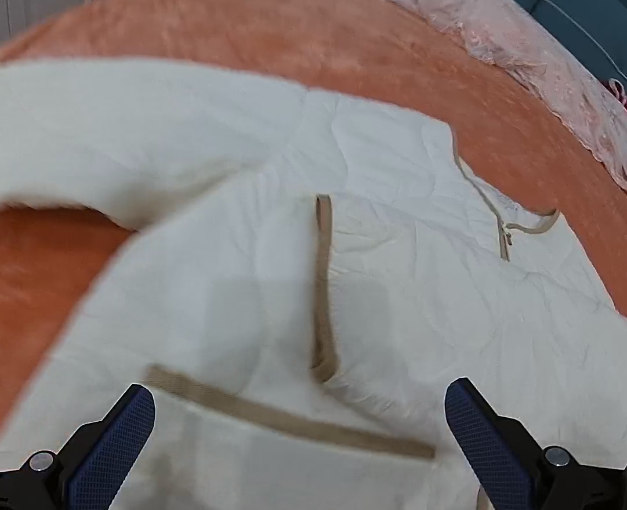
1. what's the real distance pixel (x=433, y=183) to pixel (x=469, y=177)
approximately 8.4 centimetres
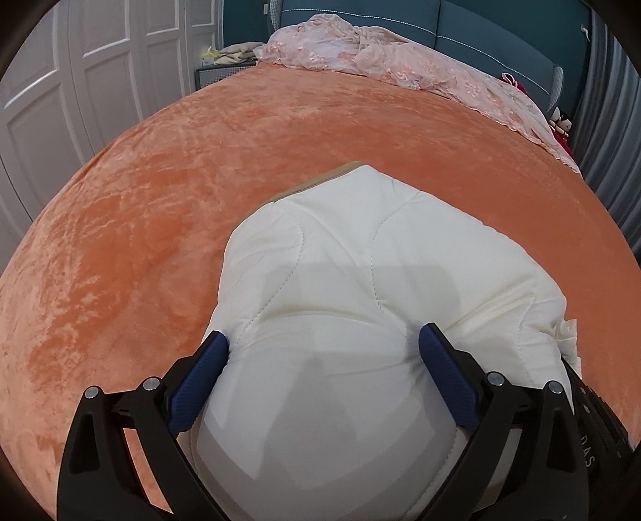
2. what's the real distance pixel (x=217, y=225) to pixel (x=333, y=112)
approximately 34.9 centimetres
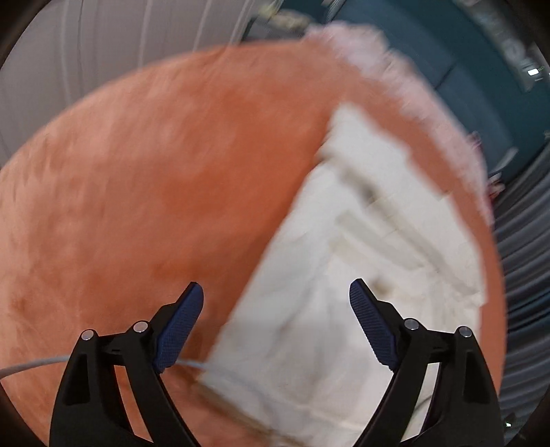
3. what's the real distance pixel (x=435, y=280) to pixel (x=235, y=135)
approximately 33.6 centimetres
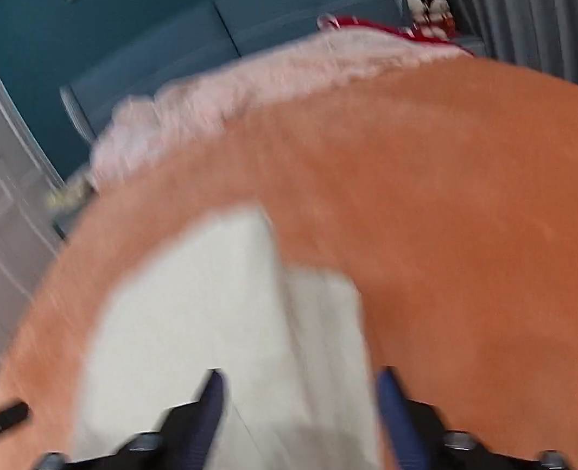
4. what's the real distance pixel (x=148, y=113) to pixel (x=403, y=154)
approximately 122.4 centimetres
